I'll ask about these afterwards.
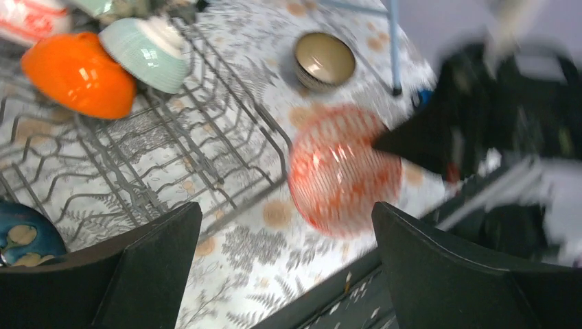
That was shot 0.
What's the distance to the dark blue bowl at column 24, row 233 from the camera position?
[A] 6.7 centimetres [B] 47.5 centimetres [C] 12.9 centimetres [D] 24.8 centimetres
D
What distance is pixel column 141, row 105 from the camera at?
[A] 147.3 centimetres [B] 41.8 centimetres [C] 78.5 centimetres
B
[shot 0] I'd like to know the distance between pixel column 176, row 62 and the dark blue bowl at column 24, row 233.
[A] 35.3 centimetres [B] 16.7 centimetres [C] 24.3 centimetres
C
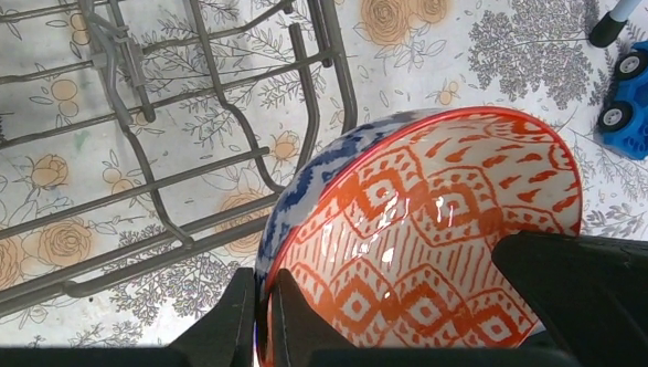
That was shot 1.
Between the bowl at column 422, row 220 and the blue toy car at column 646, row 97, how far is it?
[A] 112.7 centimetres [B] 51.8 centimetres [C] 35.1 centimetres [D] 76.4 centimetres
C
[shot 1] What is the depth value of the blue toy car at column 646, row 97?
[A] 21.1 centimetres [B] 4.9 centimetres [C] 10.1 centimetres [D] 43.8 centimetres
D
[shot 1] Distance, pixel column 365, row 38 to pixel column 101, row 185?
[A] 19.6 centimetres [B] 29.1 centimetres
A
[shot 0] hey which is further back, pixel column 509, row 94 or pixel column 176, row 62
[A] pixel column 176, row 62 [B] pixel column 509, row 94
A
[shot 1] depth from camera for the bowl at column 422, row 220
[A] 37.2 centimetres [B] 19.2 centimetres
B
